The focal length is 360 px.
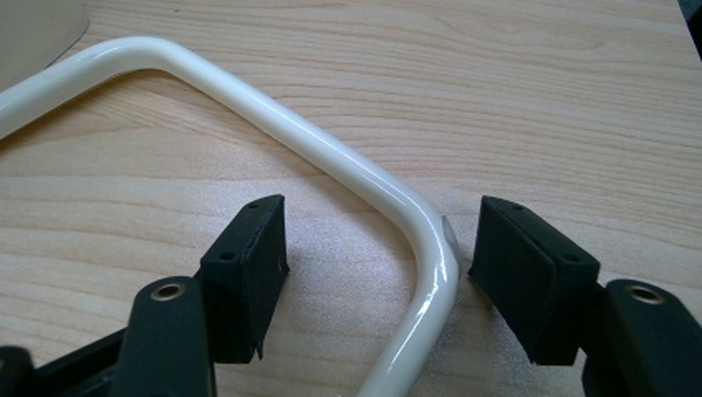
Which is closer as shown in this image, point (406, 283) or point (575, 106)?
point (406, 283)

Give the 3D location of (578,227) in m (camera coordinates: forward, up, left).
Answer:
(0.115, -0.009, -0.074)

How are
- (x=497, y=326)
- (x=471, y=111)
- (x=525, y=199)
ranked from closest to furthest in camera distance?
(x=497, y=326)
(x=525, y=199)
(x=471, y=111)

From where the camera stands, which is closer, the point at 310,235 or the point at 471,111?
the point at 310,235

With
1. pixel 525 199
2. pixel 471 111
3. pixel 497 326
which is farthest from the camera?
pixel 471 111

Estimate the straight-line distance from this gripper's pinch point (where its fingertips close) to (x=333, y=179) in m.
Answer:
0.02

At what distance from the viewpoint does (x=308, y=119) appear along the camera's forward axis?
0.14m

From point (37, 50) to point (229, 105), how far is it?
9.1 cm

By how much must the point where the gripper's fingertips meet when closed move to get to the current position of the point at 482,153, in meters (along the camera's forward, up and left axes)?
(0.018, 0.023, -0.039)

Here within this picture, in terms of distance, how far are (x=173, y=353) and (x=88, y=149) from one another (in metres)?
0.12

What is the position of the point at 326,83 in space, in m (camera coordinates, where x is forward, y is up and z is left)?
(0.149, 0.048, 0.010)

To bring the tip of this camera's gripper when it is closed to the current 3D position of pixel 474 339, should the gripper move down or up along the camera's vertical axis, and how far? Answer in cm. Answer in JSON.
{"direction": "down", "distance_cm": 3.2}

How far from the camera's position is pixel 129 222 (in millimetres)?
116

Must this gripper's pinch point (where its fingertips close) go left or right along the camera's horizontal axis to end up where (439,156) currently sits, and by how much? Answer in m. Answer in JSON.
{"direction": "right", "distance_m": 0.023}

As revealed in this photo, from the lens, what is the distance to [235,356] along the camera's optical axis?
68 millimetres

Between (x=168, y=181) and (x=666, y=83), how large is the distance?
0.661ft

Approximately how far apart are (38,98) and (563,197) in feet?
0.63

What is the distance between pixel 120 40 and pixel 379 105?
10.8cm

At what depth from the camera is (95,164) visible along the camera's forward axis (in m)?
0.13

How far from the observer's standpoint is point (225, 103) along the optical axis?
0.439 feet

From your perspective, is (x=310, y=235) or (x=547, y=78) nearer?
(x=310, y=235)

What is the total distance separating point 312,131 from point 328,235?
1.39 inches

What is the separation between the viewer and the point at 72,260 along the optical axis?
0.11m

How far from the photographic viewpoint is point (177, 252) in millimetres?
111

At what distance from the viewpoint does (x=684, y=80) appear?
5.94 inches

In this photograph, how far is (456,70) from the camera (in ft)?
0.50

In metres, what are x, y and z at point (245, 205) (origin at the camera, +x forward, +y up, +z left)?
(0.086, -0.002, 0.025)
